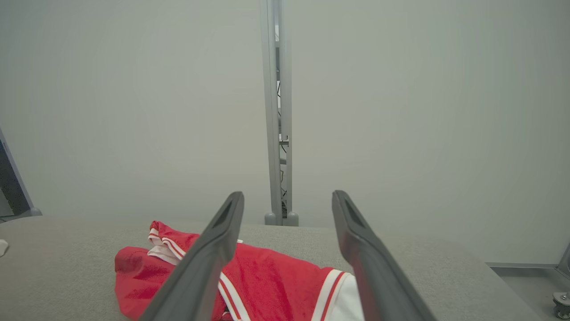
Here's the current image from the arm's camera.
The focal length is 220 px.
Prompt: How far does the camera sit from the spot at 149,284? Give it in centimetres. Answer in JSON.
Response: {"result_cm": 25.5}

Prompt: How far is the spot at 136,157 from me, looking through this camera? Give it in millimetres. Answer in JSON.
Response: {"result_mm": 712}

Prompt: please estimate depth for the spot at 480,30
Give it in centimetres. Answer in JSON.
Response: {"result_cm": 50.2}

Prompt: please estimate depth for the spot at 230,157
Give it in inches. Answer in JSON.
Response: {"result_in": 27.0}

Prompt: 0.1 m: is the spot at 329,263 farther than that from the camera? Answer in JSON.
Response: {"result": true}

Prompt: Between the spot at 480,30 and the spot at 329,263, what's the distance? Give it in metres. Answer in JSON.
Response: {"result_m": 0.649}

